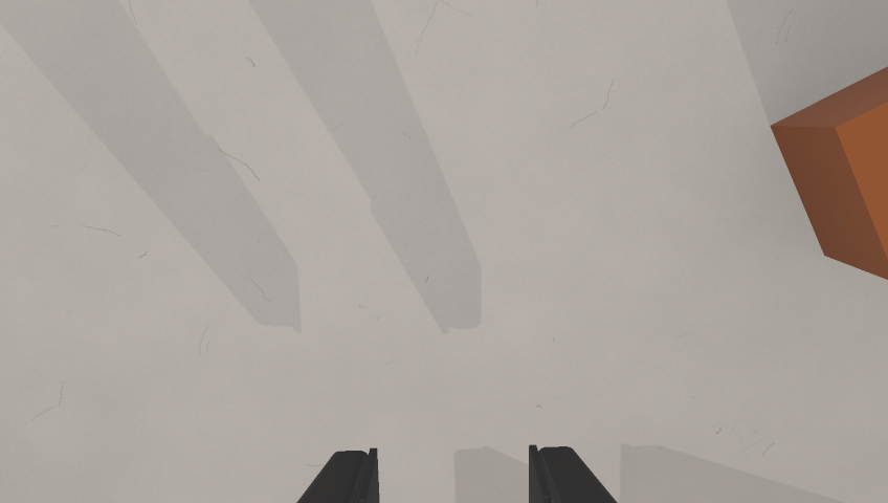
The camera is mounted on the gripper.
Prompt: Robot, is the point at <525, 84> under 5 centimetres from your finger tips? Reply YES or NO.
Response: NO

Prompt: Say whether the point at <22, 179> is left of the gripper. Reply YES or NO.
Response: YES

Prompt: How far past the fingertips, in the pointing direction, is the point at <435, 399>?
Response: Looks like 24 millimetres.

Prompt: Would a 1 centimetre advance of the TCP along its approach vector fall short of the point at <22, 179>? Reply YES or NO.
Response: YES

